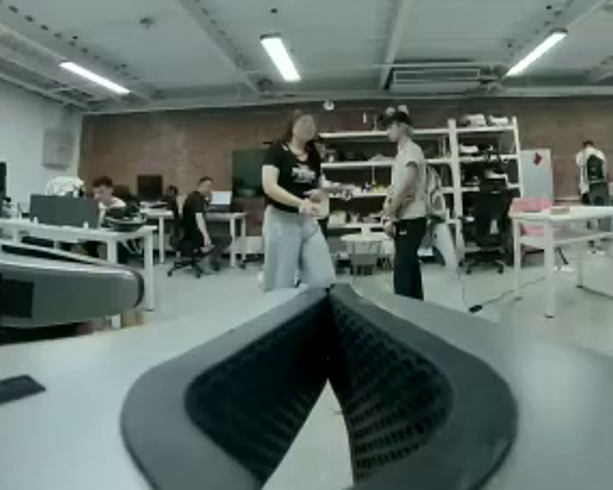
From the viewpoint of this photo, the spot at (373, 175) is 4.34 m away.
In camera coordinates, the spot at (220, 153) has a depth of 4.72 m.
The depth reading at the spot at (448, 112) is 4.31 m.
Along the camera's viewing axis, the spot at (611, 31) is 2.45 m out.
